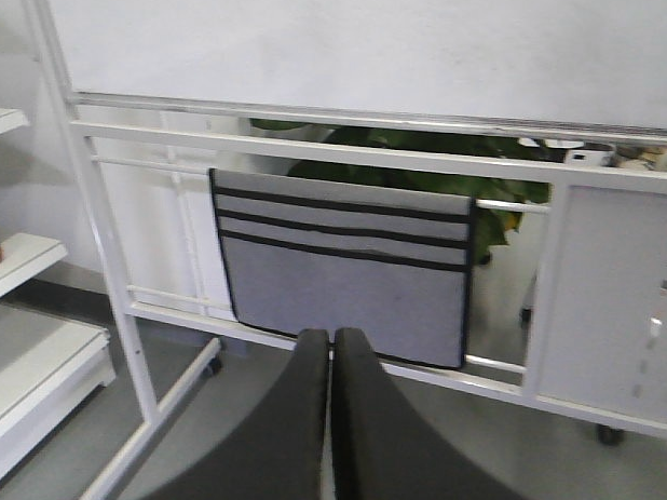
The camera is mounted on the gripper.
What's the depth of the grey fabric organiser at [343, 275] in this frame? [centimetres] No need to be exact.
81 centimetres.

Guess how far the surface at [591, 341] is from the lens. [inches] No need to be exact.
Roughly 28 inches.

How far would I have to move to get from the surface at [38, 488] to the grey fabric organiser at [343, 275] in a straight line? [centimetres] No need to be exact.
Best guess: 82 centimetres.

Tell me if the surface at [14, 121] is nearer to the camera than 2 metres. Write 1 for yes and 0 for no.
1

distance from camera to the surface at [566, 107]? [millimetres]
It's about 596 millimetres away.

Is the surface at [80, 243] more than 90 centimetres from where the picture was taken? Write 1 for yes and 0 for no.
1

